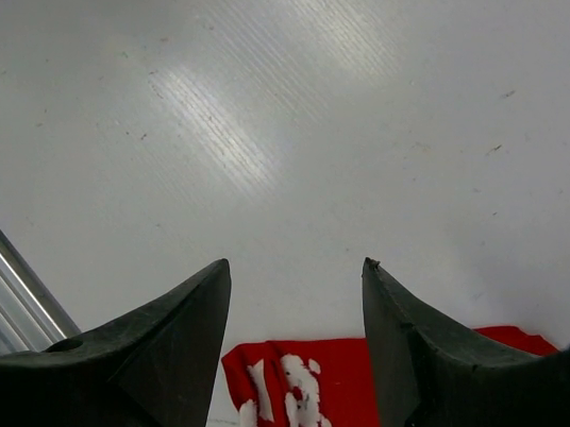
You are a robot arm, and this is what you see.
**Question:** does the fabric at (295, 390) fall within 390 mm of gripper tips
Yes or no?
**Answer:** Yes.

